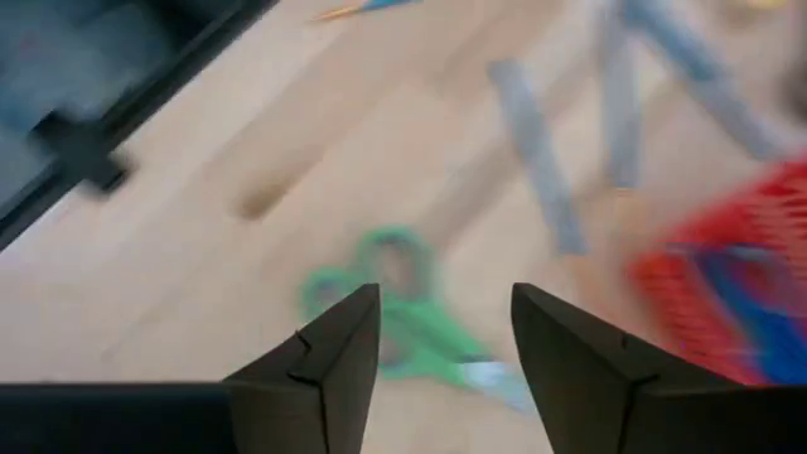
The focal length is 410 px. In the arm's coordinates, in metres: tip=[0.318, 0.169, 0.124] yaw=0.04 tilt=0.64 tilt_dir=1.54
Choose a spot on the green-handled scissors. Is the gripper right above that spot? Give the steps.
Green-handled scissors: at (430, 347)
Spot straight below the gripper: (415, 322)
Offset right in the image ≈ 0.009 m
Offset up in the image ≈ -0.012 m
Image right, in the arm's axes = (cos(yaw), sin(yaw)) = (cos(0.04), sin(0.04)) = (0.999, 0.040)
Image up, in the arm's axes = (-sin(yaw), cos(yaw)) = (-0.040, 0.999)
Move = offset right * image right + offset up * image up = 0.009 * (0.999, 0.040) + (-0.012) * (-0.040, 0.999) = (0.009, -0.012) m
Target = tip + move = (0.318, 0.169) + (0.009, -0.012) = (0.327, 0.157) m
Distance to move = sqrt(0.009^2 + (-0.012)^2) = 0.015 m
Lined up (within 0.02 m)? 0.015 < 0.02, so yes
